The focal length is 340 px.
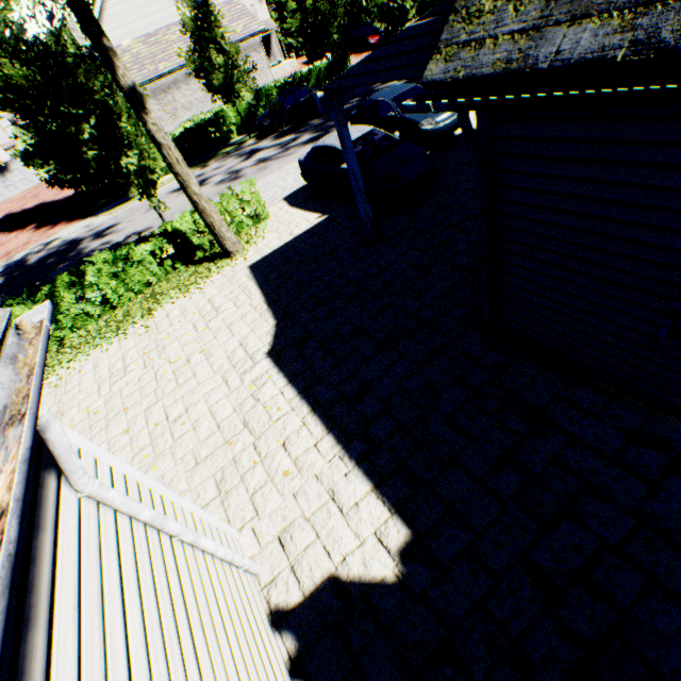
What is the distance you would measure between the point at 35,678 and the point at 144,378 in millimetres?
6926

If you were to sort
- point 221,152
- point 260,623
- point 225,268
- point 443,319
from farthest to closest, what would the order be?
point 221,152 → point 225,268 → point 443,319 → point 260,623

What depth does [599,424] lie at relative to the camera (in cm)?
400

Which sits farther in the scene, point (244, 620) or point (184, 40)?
point (184, 40)

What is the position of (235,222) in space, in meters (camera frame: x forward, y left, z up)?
(11.43, 3.52, 3.95)

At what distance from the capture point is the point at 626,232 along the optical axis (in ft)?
10.1

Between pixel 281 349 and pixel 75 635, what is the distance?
5252 mm

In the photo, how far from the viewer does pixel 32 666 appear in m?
1.46

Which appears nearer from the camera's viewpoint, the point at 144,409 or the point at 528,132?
the point at 528,132

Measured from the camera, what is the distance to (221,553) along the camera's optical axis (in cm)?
348

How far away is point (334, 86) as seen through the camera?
6070mm

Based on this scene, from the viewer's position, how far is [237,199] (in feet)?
39.4

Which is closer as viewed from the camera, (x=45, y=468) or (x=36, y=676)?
(x=36, y=676)

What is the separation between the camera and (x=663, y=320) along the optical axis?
3.28 meters

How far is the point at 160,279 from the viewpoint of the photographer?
11.2 meters

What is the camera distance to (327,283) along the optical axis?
7930 mm

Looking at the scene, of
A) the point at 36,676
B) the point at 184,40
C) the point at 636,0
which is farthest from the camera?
the point at 184,40

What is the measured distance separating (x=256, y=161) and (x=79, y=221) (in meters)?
13.4

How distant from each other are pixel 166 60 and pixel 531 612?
33.6 m

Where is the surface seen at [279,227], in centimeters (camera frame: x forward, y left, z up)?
(1116, 201, 372)

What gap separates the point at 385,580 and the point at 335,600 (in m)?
0.58

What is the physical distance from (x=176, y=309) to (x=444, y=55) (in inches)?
334

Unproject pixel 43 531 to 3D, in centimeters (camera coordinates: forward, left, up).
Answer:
(194, 170, -109)
